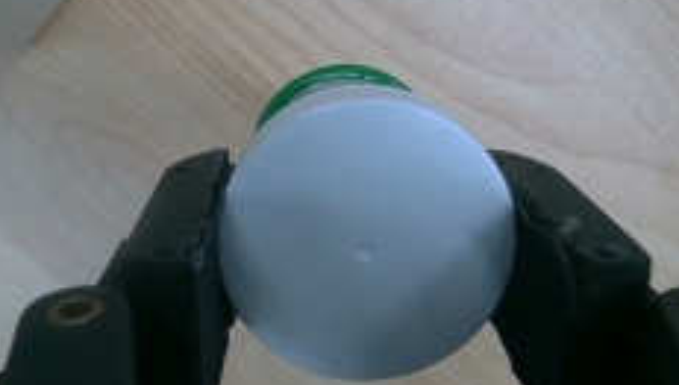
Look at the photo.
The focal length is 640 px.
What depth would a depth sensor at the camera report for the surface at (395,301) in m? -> 0.088
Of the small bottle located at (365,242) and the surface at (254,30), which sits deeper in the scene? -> surface at (254,30)
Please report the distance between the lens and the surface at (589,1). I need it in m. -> 0.213
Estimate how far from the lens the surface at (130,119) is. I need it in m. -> 0.218
